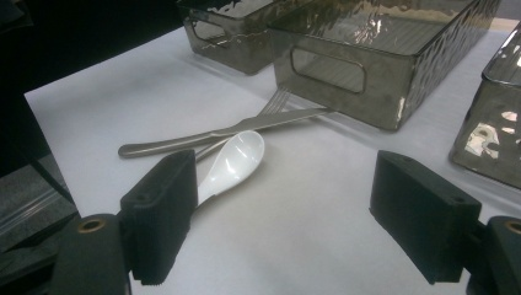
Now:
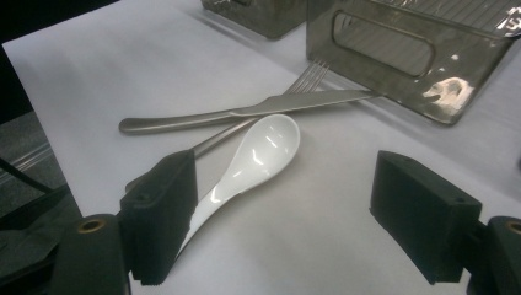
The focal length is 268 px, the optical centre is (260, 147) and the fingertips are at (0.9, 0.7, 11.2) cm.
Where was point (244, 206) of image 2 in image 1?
[219, 205]
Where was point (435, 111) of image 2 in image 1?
[380, 120]
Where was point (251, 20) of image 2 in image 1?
[232, 60]
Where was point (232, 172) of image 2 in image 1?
[211, 177]
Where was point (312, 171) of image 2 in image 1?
[278, 176]
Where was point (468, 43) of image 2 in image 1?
[388, 63]
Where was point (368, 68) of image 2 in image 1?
[323, 90]
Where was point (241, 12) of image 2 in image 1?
[223, 54]
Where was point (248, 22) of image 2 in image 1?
[230, 62]
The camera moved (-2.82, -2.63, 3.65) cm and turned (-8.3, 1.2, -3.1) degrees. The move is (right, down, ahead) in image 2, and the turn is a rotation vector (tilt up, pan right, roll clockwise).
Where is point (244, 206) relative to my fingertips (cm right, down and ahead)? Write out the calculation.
In image 1: (219, 205)
Lens distortion: small
With the camera's turn undone = (219, 205) rotated by (8.3, -1.2, 3.1) degrees = (212, 163)
Parallax in y = 163 - 206 = -43 px
Pixels from centre = 163 - 147 = 16 px
Depth = (focal length * move down - pixels from centre * move ahead) / parallax = (268 * (-2.63) - 16 * 3.65) / (-43) = (-704.84 - 58.4) / (-43) = -763.24 / (-43) = 17.7 cm
Right of the camera = (x - centre x) * depth / focal length = (244 - 260) * 17.7 / 268 = -1.1 cm
Down from the camera = (y - centre y) * depth / focal length = (206 - 147) * 17.7 / 268 = 3.9 cm
From the fingertips = (right, down, depth) - fingertips = (-1.1, 3.9, 17.7) - (0.9, 0.7, 11.2) = (-2.0, 3.2, 6.5) cm
Between the fingers? no
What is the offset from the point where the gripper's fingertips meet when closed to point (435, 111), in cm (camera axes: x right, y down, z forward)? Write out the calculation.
In image 1: (380, 120)
Lens distortion: small
With the camera's turn undone = (380, 120) rotated by (8.3, -1.2, 3.1) degrees = (378, 87)
Parallax in x = 378 - 435 = -57 px
Pixels from centre = 378 - 260 = 118 px
Depth = (focal length * move right - pixels from centre * move ahead) / parallax = (268 * (-2.82) - 118 * 3.65) / (-57) = (-755.76 - 430.7) / (-57) = -1186.46 / (-57) = 20.8 cm
Right of the camera: about 13.7 cm
Down from the camera: about -2.9 cm
From the fingertips = (right, down, depth) - fingertips = (13.7, -2.9, 20.8) - (0.9, 0.7, 11.2) = (12.8, -3.6, 9.6) cm
Between the fingers? no
